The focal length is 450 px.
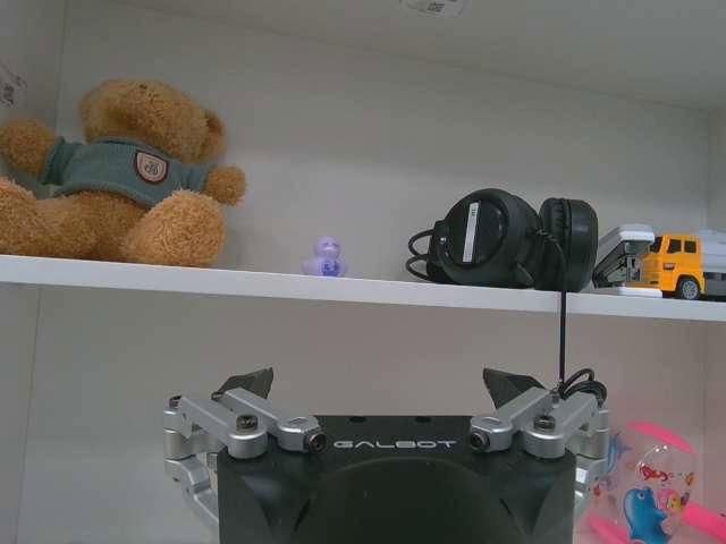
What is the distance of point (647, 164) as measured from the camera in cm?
69.9

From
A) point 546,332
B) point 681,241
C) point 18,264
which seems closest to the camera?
point 18,264

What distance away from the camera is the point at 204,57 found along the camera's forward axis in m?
0.55

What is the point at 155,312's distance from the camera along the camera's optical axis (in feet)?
1.79

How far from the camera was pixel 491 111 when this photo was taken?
64.1cm

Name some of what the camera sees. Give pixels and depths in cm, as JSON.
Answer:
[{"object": "brown bear", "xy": [114, 170], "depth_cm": 41.1}]

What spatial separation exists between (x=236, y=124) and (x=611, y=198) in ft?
1.85

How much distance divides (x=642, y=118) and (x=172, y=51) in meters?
0.70

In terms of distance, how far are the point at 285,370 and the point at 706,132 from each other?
30.54 inches

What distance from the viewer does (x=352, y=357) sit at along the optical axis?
589 millimetres

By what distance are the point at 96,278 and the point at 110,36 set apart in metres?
0.38

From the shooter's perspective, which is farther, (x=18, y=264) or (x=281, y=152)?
(x=281, y=152)

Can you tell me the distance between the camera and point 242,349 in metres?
0.56

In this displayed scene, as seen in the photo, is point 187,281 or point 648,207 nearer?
point 187,281

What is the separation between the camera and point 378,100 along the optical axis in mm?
605

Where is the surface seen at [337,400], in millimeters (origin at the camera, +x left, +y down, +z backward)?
(27, 165, -584)

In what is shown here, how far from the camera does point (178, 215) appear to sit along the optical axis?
0.36 meters

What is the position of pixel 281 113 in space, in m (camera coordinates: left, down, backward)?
(0.099, -0.211, -0.577)
